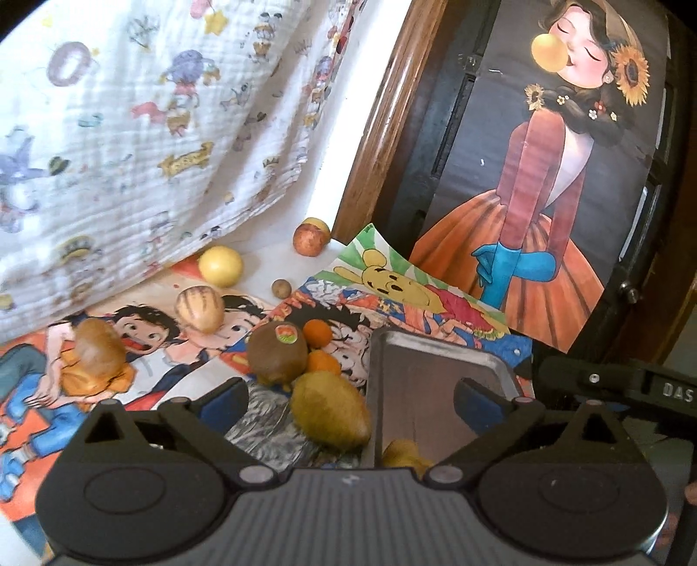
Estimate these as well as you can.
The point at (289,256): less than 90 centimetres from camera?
yes

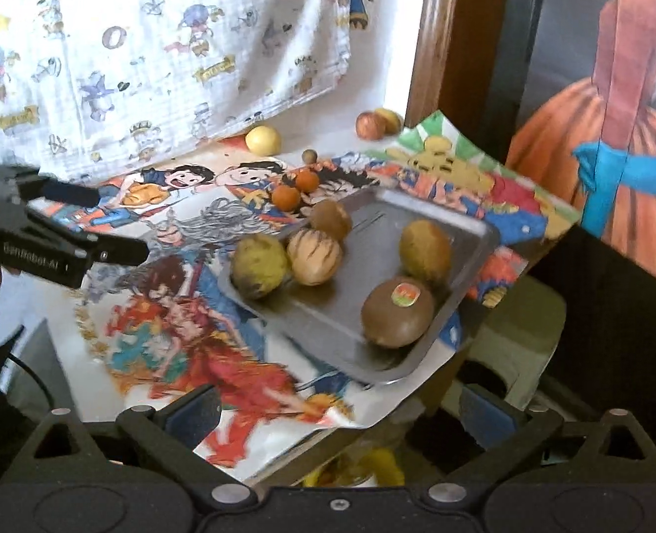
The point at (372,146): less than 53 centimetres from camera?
no

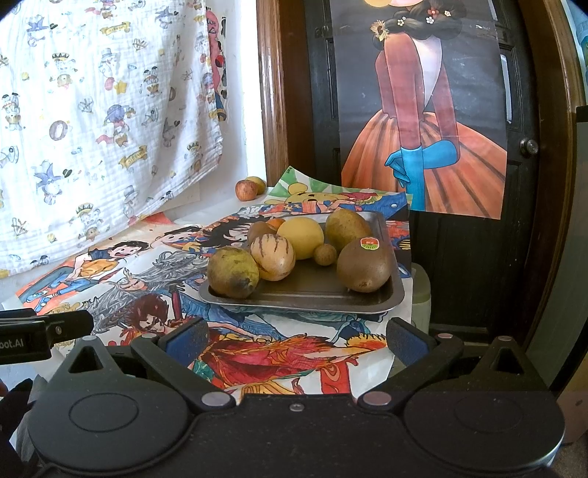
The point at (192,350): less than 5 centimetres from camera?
no

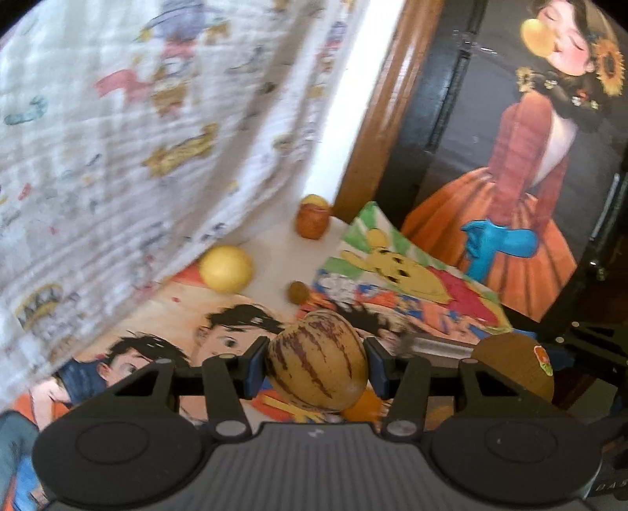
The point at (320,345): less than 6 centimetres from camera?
no

